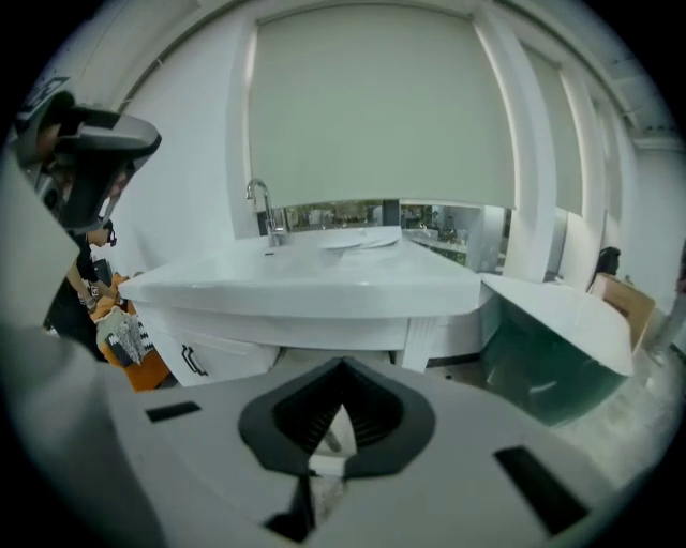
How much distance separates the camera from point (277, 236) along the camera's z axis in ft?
2.003

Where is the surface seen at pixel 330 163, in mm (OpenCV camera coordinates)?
(-74, -561, 693)

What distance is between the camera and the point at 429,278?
0.603ft

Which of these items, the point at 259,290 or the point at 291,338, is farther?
the point at 291,338

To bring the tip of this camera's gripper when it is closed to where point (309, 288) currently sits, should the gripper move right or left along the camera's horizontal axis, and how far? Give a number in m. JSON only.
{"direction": "left", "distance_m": 0.038}

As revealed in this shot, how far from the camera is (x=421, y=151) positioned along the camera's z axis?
0.626m

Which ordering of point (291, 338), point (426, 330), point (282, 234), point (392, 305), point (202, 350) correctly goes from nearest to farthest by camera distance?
point (392, 305)
point (426, 330)
point (291, 338)
point (202, 350)
point (282, 234)

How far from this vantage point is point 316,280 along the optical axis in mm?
194

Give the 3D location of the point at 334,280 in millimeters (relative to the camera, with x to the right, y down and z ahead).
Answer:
(-13, 3, 192)

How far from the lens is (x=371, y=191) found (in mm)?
727

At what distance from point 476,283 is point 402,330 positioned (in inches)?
5.11

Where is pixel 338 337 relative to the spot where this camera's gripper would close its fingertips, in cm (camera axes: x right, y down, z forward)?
(-0.6, 4.7, 15.6)

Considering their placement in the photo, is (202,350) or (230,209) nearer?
(202,350)

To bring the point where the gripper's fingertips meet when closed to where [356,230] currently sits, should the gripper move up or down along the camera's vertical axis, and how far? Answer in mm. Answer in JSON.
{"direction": "up", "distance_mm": 238}

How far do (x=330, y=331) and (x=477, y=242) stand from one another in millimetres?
1356

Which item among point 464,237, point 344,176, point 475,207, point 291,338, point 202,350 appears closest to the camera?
point 291,338

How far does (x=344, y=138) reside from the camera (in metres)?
0.641

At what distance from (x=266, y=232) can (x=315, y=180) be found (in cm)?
42.7

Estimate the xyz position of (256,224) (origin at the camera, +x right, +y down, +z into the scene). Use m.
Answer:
(-0.525, -0.318, 0.860)

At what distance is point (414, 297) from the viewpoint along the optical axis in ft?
0.616

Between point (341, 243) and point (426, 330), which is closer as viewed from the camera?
point (426, 330)

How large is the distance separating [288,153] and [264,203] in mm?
299

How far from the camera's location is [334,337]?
0.264 meters

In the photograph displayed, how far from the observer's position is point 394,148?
2.089 ft

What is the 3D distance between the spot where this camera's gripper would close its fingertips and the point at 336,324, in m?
0.148

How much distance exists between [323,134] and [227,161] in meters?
0.482

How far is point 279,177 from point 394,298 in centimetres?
87.7
